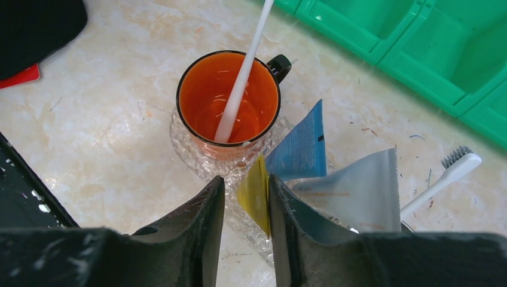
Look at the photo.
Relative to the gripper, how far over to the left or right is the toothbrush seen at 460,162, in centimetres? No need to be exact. 14 cm to the right
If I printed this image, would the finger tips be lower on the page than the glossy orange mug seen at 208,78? Yes
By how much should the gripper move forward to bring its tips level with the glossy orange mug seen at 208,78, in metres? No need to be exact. About 0.12 m
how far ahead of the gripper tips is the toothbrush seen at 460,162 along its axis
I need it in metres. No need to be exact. About 0.02 m
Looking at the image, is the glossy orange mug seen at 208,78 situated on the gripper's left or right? Left
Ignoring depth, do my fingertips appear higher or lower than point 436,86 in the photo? Lower
